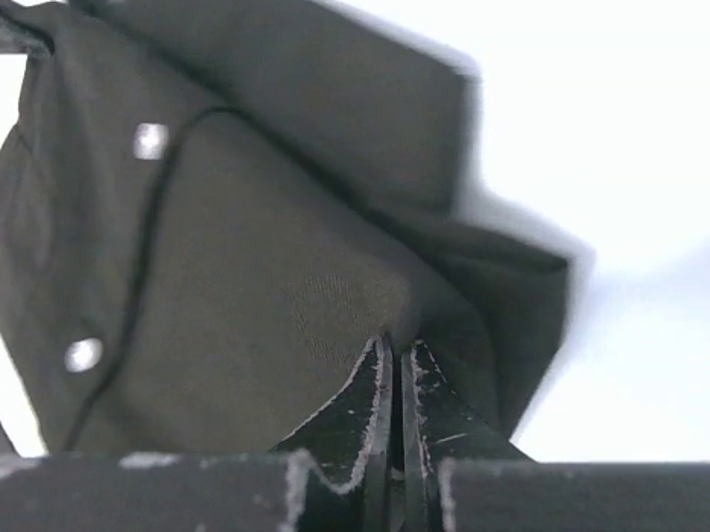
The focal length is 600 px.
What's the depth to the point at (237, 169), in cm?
roughly 22.2 centimetres
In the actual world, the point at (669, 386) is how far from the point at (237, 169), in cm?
roughly 15.9 centimetres
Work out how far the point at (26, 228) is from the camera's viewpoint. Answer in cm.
roughly 31.7 centimetres
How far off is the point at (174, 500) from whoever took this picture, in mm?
roughly 34 millimetres
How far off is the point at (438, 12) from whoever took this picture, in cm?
roughly 17.5 centimetres
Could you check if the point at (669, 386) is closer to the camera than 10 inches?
yes
